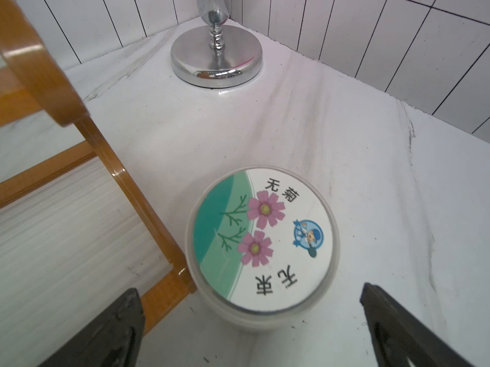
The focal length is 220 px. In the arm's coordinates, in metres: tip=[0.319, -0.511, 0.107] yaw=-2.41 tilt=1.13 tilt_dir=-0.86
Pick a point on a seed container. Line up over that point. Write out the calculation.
Seed container: pixel (264, 242)
Spot straight below the gripper: (247, 295)
Gap right in the image ≈ 0.008 m
Gap up in the image ≈ 0.022 m
Image right, in the arm's axes = (cos(yaw), sin(yaw)) = (cos(-2.41), sin(-2.41)) = (-0.744, -0.668)
Image up, in the arm's axes = (-sin(yaw), cos(yaw)) = (0.668, -0.744)
Move = gap right × image right + gap up × image up = 0.008 × (-0.744, -0.668) + 0.022 × (0.668, -0.744) = (0.009, -0.022) m
New position = tip + move = (0.319, -0.511) + (0.009, -0.022) = (0.328, -0.533) m
Distance to move = √(0.009² + (-0.022)²) = 0.024 m
Lined up before moving (within 0.02 m)? 0.024 ≥ 0.02, so no
